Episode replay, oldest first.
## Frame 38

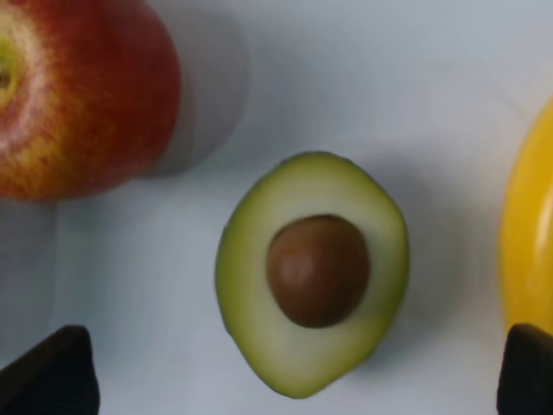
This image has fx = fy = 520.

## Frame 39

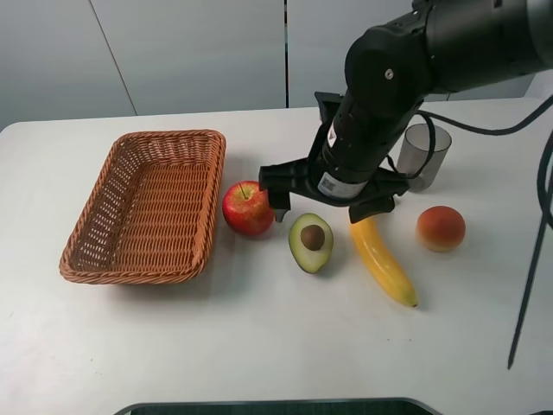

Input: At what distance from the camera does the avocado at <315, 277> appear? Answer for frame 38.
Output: 16.2 cm.
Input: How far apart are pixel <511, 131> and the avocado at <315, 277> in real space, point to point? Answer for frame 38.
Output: 9.7 cm.
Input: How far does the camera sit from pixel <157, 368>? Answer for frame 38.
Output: 24.3 cm.
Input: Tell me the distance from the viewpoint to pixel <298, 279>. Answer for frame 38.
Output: 16.4 cm.
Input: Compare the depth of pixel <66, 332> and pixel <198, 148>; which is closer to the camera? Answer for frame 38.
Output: Pixel <66, 332>.
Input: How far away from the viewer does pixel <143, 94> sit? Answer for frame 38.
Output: 16.8 cm.
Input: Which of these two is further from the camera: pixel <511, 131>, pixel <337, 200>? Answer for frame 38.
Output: Pixel <511, 131>.
